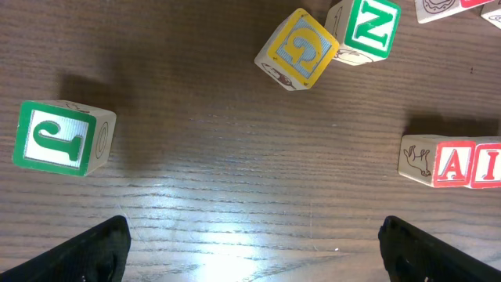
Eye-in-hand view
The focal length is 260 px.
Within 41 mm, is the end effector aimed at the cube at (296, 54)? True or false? false
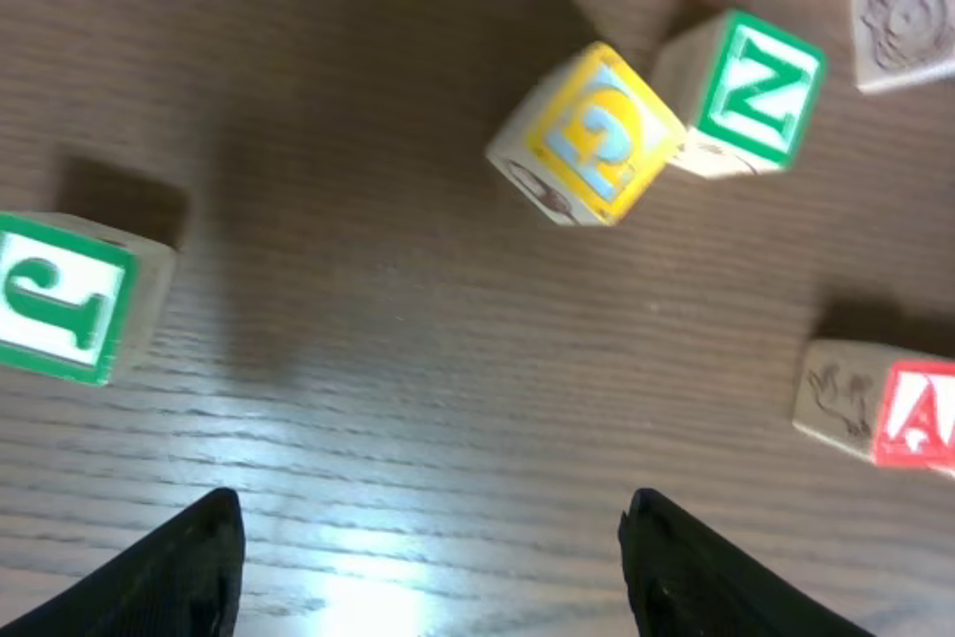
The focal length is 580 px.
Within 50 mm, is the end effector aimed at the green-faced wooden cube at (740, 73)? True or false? false
